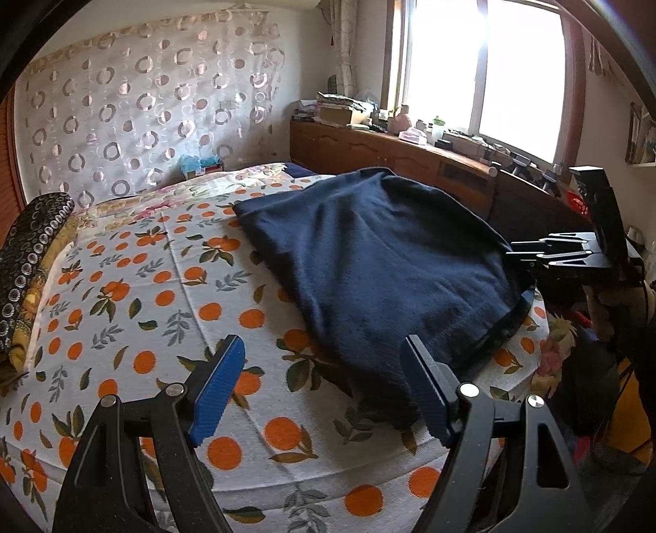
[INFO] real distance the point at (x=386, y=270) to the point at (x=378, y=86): 205 cm
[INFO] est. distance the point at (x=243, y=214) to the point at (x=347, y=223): 13 cm
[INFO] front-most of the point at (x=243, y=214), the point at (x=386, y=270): the point at (x=386, y=270)
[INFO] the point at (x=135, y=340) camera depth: 16 cm
